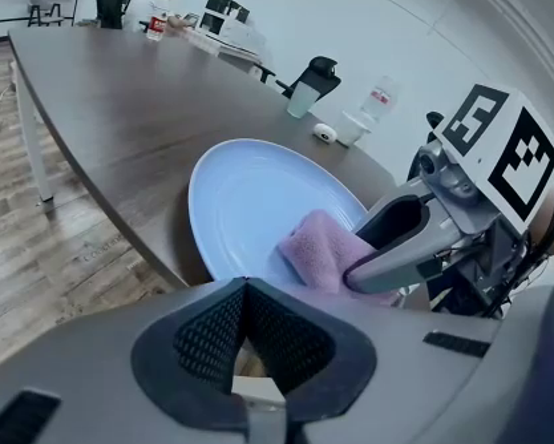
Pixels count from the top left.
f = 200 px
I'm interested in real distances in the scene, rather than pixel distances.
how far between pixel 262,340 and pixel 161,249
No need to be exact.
~0.10 m
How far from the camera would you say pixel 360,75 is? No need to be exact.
Its depth is about 1.96 m.
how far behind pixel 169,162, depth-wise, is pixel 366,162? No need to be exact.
About 0.49 m further away.
